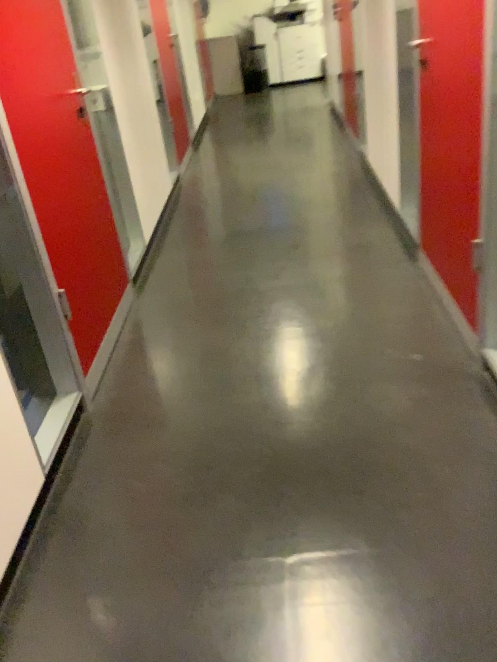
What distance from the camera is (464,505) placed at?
182 centimetres

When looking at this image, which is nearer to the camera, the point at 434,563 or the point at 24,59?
the point at 434,563

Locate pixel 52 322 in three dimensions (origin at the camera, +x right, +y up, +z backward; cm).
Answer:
(-69, 3, -226)

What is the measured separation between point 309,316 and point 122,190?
123cm

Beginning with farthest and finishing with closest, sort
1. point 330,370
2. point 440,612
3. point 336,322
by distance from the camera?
point 336,322
point 330,370
point 440,612

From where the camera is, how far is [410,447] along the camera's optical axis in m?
2.07

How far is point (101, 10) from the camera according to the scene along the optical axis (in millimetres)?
3128

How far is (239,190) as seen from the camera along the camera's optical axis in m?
4.77

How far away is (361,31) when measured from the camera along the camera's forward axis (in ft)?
14.9

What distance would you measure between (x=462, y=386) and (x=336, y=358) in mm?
498

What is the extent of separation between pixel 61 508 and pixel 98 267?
106 centimetres

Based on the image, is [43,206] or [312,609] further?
[43,206]

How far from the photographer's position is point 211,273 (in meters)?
3.51

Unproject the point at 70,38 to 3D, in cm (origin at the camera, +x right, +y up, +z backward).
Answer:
(-74, 122, -264)

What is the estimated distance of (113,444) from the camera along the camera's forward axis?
2.30 meters

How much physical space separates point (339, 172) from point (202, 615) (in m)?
3.86

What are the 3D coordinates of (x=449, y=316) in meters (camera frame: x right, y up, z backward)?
(0.86, 0.06, -2.75)

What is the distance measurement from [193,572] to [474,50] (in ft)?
5.98

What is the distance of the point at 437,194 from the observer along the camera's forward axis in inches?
110

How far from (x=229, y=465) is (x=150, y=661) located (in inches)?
27.0

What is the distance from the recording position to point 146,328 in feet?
9.92

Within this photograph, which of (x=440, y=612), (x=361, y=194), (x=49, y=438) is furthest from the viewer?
(x=361, y=194)

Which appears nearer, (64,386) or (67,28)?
(64,386)
